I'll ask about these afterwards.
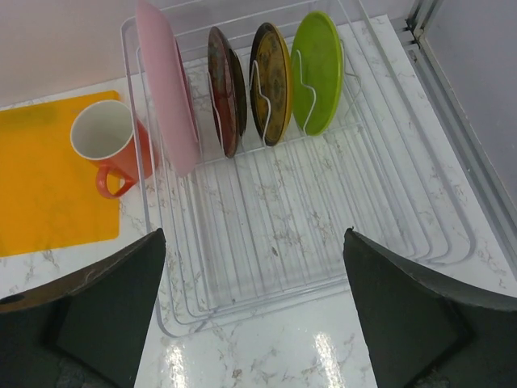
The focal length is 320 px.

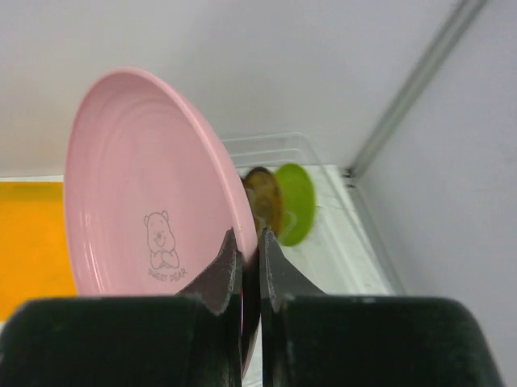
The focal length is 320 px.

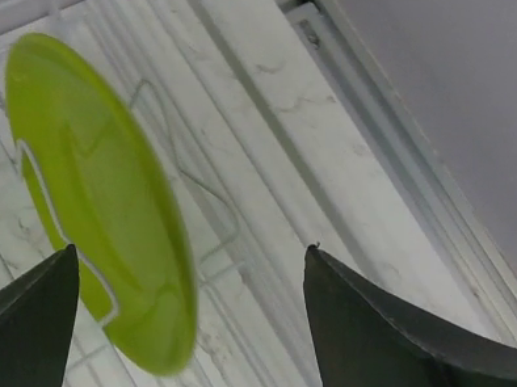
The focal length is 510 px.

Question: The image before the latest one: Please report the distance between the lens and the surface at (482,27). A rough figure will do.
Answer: It's about 45 cm away.

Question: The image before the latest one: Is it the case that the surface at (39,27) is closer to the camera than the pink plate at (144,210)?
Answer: Nope

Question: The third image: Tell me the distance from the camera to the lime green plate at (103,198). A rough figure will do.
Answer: I'd estimate 19 cm.

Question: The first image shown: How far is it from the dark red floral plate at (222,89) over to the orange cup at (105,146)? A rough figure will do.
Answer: Approximately 18 cm.

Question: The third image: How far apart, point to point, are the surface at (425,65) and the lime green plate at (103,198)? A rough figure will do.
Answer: My estimate is 26 cm.

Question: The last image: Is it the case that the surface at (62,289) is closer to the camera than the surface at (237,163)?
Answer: Yep

